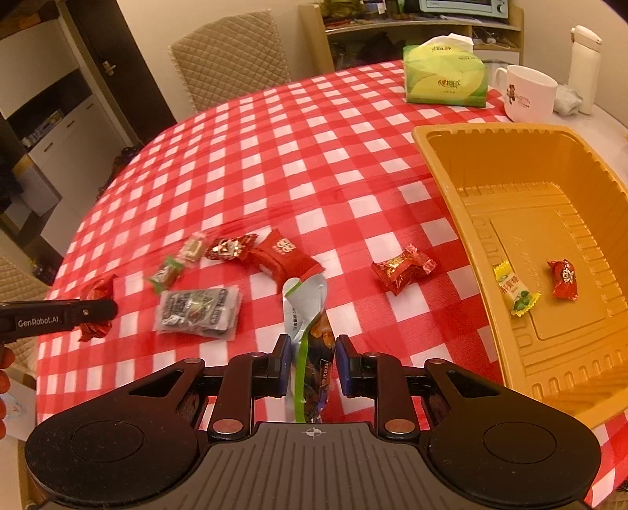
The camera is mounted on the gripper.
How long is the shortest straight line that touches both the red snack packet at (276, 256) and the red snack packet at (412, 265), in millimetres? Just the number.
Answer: 44
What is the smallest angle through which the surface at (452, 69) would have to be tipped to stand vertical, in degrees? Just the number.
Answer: 34
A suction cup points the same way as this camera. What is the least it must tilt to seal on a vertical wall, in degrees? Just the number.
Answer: 50
